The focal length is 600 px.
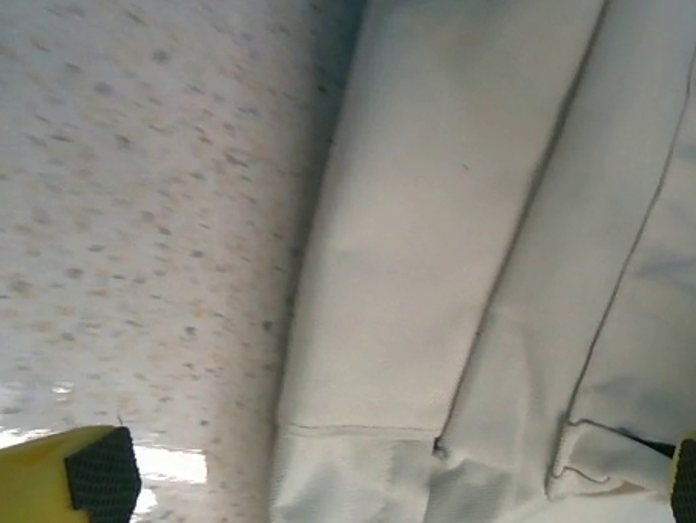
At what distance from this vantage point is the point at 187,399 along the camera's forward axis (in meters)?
0.21

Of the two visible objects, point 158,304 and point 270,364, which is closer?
point 158,304

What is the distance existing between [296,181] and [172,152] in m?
0.04

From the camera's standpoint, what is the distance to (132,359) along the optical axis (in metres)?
0.20

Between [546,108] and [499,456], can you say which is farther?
[499,456]

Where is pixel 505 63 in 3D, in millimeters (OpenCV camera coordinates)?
(49, -62, 181)

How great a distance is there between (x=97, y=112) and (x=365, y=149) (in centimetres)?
7.7

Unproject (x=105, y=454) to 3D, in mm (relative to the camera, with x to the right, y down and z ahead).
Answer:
(-35, 28, 89)

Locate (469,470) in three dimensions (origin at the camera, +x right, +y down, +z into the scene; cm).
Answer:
(4.4, 7.5, 21.5)

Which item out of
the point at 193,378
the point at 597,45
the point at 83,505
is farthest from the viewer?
the point at 193,378

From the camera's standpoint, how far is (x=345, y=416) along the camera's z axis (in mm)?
196

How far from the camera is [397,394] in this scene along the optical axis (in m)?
0.20

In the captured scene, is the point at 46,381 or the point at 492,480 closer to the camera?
the point at 46,381

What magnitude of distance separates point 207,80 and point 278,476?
129 millimetres

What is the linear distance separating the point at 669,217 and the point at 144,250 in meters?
0.17

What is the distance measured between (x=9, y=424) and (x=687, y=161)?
0.752 feet

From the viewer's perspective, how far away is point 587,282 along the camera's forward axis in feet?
0.64

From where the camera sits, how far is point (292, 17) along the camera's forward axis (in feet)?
0.63

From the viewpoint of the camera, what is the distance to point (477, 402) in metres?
0.20

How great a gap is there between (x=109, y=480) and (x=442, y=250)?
122 mm

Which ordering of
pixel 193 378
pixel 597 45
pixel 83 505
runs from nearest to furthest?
pixel 83 505, pixel 597 45, pixel 193 378

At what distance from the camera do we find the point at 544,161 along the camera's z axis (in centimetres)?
19.0

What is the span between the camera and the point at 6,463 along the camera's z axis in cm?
8.1
